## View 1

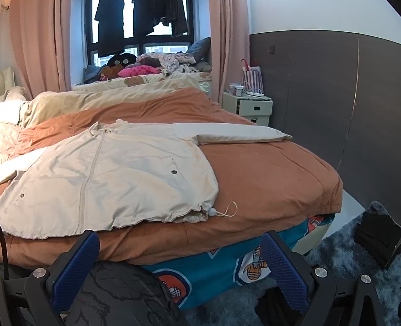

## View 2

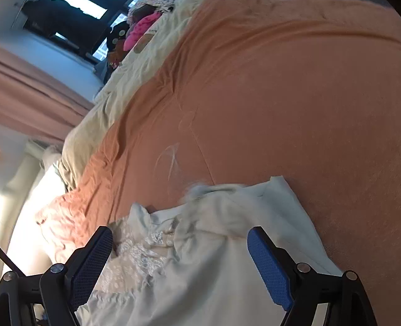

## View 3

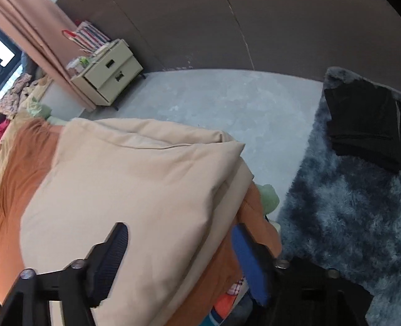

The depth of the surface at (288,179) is 75.4 cm.
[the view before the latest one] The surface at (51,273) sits 5.6 cm from the camera.
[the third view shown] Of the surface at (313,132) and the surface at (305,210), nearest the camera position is the surface at (305,210).
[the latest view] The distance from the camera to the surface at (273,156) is 84.5 cm.
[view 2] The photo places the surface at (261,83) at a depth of 27.2 cm.
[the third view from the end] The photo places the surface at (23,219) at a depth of 18.5 cm.
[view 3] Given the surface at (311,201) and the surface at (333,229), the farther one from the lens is the surface at (311,201).
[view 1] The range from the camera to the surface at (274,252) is 9.0 cm.
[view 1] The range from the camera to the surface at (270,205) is 28.6 cm.
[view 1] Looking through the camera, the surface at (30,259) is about 16.0 cm away.
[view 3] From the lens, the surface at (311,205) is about 66.0 cm away.
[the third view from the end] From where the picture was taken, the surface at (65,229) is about 19.2 cm away.
